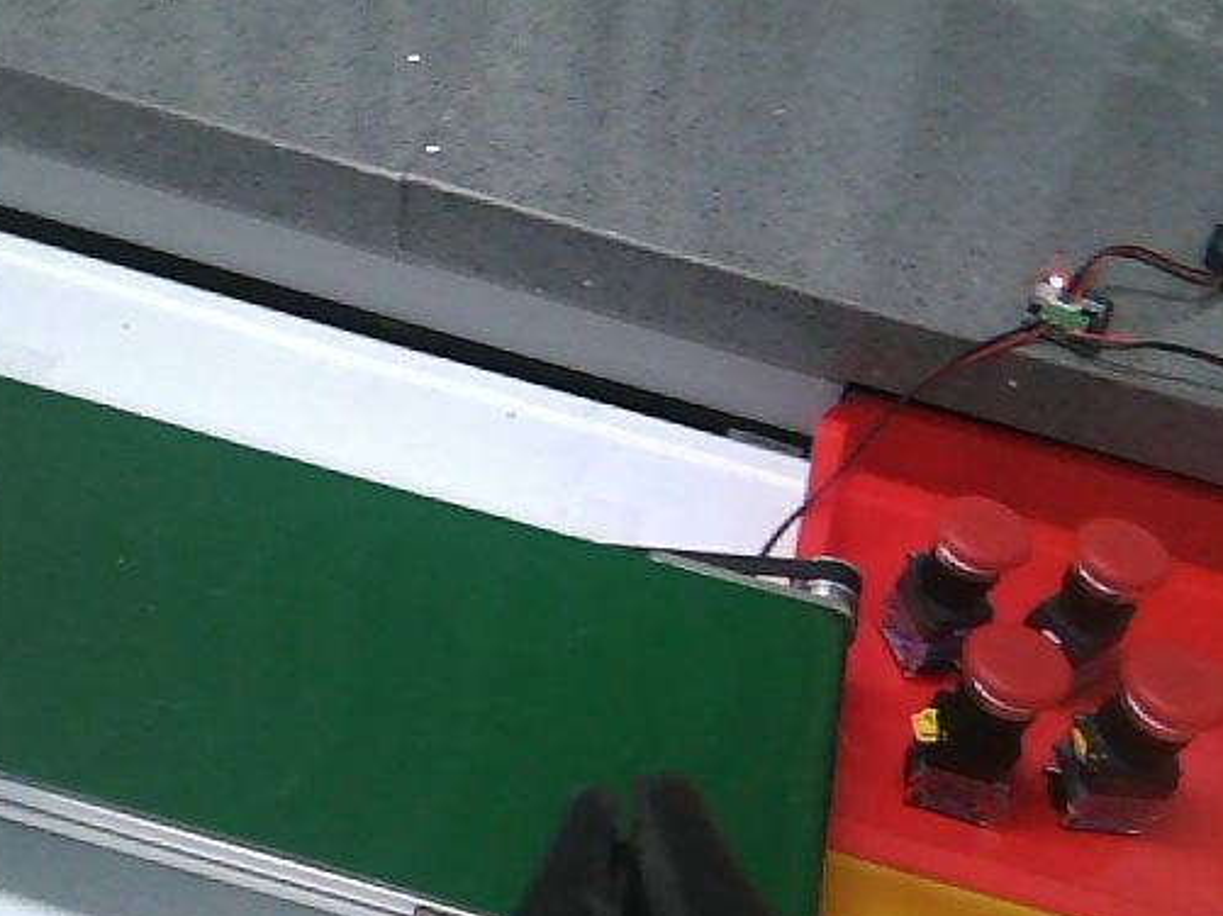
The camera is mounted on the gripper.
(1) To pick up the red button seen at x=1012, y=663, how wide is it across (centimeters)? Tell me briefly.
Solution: The red button seen at x=1012, y=663: about 3.5 cm.
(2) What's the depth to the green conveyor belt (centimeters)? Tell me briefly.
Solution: 38.1 cm or so.
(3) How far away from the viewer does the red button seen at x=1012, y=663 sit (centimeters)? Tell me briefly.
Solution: Its depth is about 41.8 cm.
